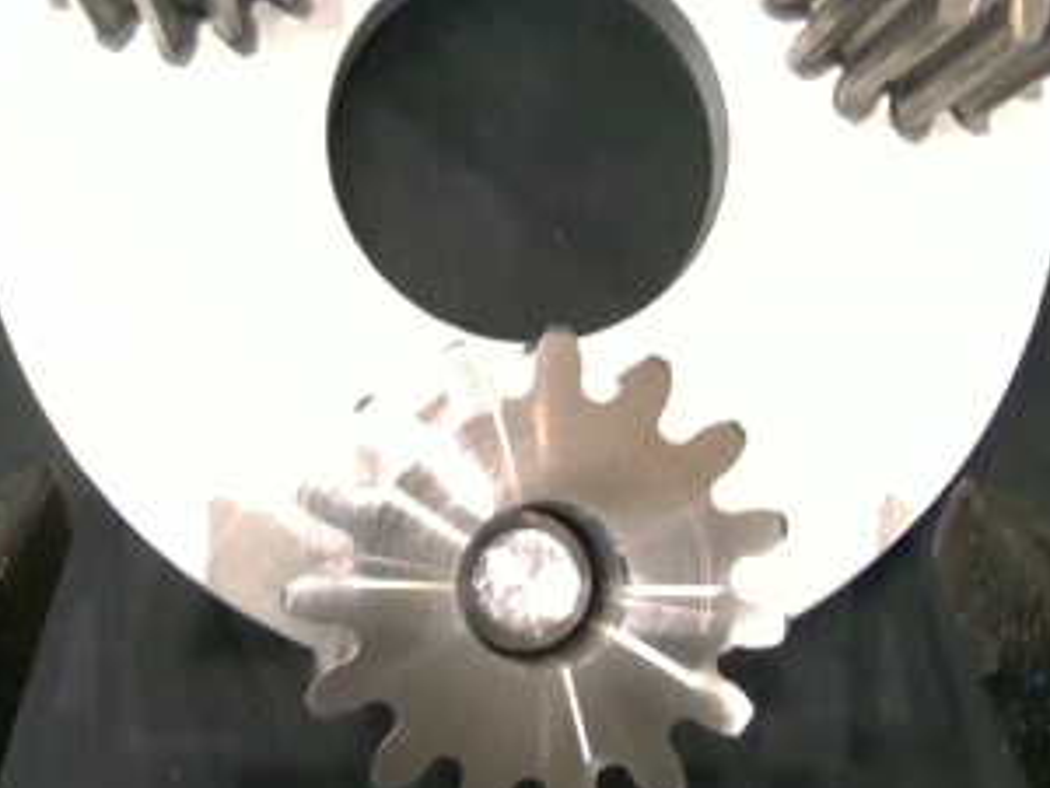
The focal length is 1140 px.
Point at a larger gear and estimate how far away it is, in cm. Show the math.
Pixel: (537, 600)
Opposite edges: (288, 584), (743, 584)
Apparent size = 743 - 288 = 455 px
True size ≈ 4.3 cm
Depth = focal length × true size / apparent size = 1140 × 4.3 / 455 = 10.8 cm
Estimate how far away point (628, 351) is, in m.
0.142
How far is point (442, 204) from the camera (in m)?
0.150
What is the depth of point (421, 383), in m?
0.110
